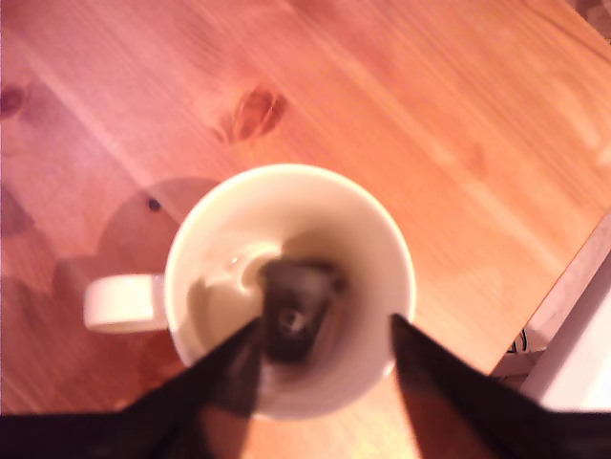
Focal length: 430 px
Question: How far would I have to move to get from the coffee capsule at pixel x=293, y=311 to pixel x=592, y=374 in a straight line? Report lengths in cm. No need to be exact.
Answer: 18 cm.

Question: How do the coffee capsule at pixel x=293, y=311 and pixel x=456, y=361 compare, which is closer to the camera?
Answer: Pixel x=456, y=361.

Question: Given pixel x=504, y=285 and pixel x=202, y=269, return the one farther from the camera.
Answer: Pixel x=504, y=285.

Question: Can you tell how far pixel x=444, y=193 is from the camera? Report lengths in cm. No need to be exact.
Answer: 25 cm.

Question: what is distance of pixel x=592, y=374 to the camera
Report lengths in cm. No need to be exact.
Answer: 24 cm.

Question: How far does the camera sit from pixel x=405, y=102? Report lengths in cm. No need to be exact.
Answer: 26 cm.

